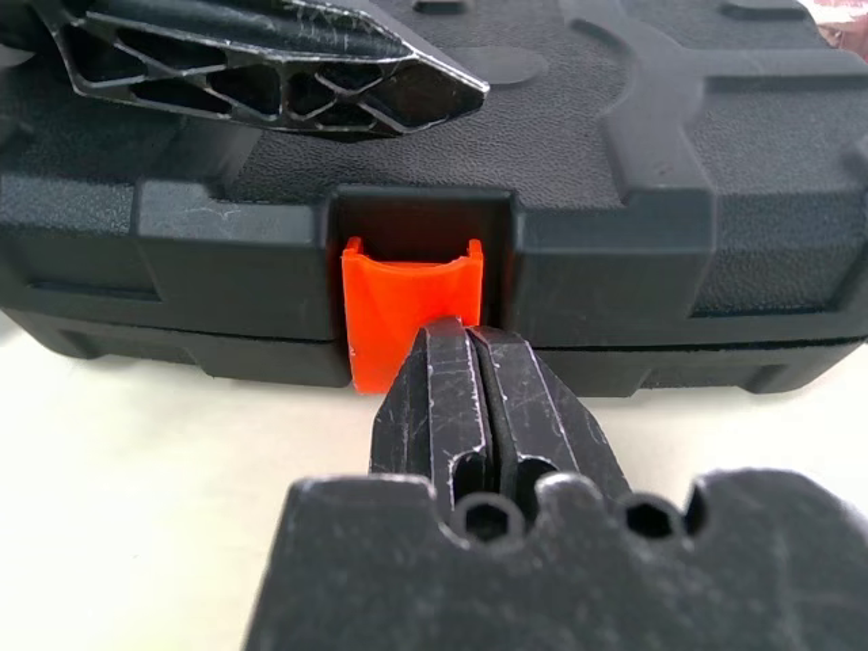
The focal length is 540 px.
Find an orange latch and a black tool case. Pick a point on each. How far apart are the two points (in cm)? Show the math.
Orange latch: pixel (389, 297), depth: about 10.1 cm
Black tool case: pixel (655, 175), depth: about 10.6 cm
Gap in the image plane: about 5.7 cm
Depth gap = 10.6 - 10.1 = 0.5 cm
Total distance = sqrt(gap in the image plane^2 + depth gap^2) = sqrt(5.7^2 + 0.5^2) = 5.7 cm
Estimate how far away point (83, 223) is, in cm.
10.4
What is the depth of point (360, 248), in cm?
10.7
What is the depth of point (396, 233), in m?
0.11
